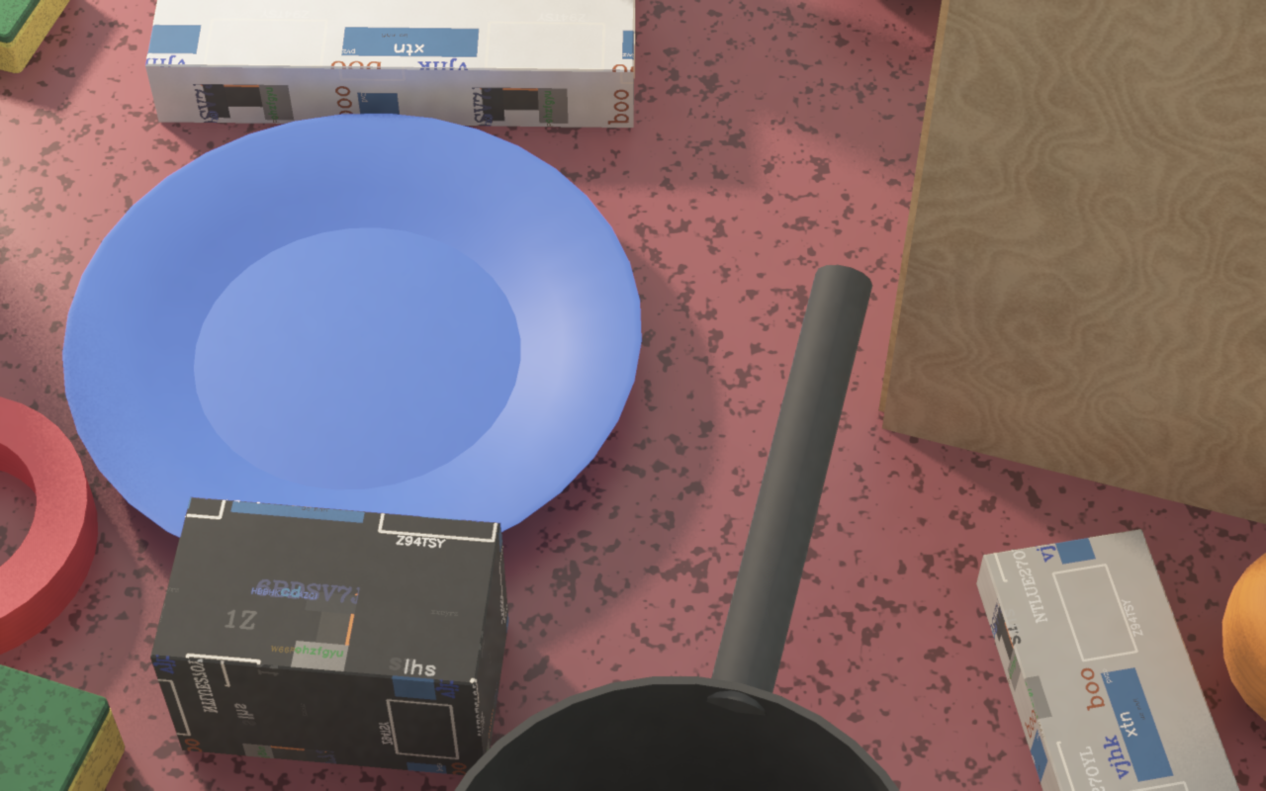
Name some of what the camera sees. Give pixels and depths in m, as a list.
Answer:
- plate [354,326]: 0.986 m

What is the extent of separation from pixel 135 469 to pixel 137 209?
0.441 feet

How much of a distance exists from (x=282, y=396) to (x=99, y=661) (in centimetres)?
13.8

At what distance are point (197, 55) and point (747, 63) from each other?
0.25 metres

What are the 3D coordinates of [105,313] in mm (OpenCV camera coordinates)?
(-223, -34, 972)

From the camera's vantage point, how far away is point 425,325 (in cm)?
98.7

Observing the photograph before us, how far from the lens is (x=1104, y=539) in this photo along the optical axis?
902 mm

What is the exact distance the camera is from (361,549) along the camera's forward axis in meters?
0.84

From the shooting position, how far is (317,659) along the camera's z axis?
813 mm

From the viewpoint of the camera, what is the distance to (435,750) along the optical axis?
85.3cm

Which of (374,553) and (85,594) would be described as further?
(85,594)

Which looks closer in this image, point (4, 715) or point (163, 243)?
point (4, 715)

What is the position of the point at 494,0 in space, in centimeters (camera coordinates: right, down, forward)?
(-6.4, -18.1, 105.2)

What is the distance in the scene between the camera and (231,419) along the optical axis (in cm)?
95.8

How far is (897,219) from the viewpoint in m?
1.03

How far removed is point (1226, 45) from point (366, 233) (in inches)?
16.42

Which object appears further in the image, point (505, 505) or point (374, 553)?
point (505, 505)

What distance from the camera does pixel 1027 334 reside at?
2.900ft
